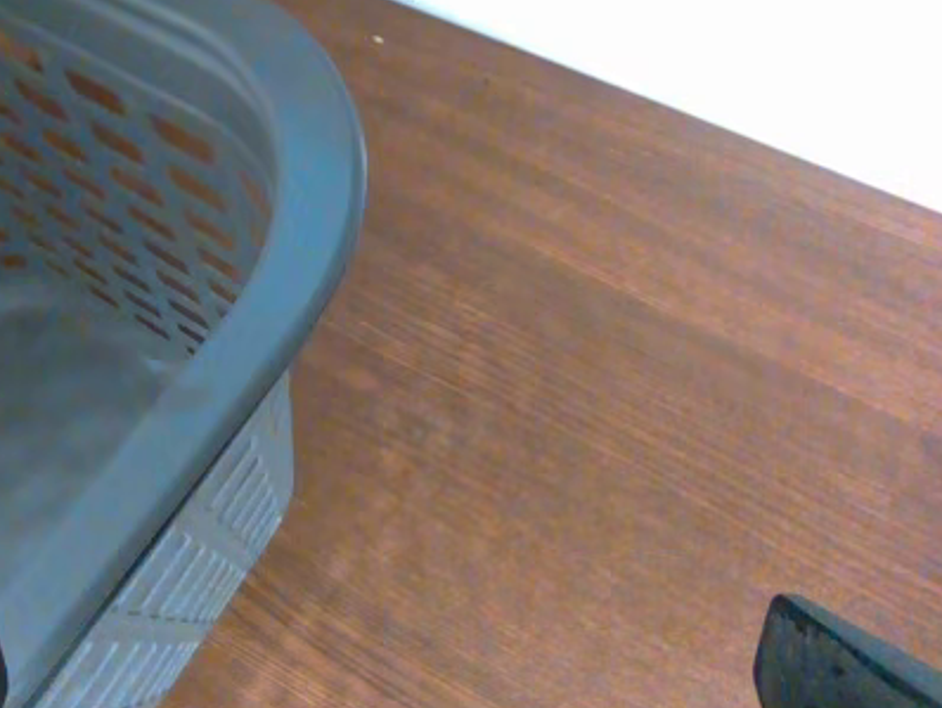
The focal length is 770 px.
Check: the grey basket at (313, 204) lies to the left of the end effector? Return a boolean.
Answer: true
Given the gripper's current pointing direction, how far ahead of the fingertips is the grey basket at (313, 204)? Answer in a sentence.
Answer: The along-axis distance from the fingertips to the grey basket at (313, 204) works out to 93 mm.
